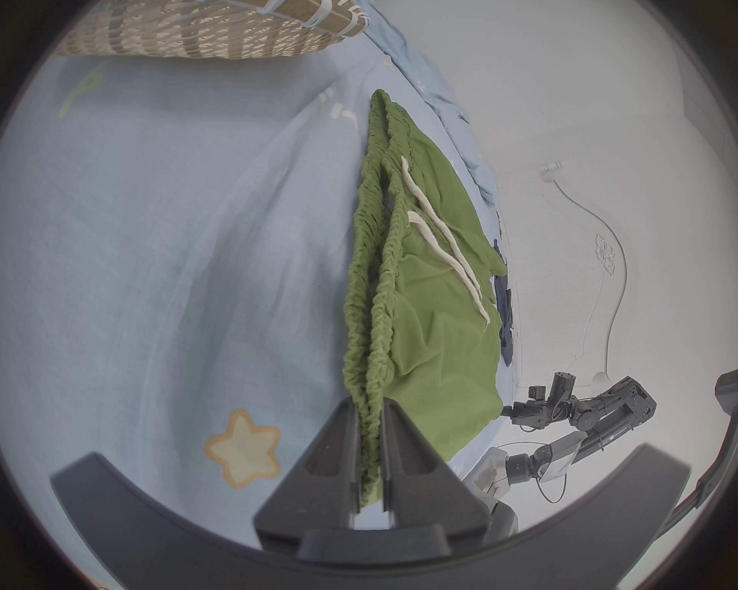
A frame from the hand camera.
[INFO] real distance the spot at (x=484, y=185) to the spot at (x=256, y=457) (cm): 100.2
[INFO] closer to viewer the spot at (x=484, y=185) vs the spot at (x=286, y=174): spot at (x=286, y=174)
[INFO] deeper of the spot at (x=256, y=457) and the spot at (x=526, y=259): spot at (x=526, y=259)
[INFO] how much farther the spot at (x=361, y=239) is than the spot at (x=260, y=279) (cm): 3.0
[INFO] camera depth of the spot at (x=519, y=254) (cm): 93.0
